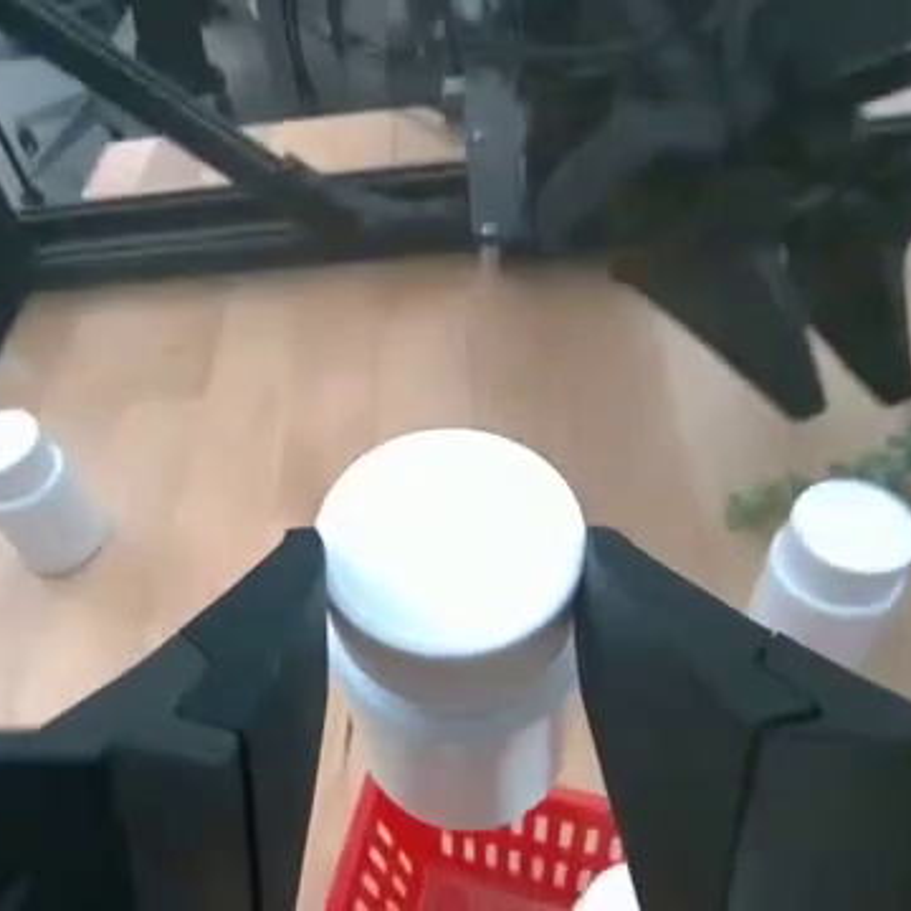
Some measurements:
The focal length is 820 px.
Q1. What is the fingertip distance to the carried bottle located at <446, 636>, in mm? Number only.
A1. 16

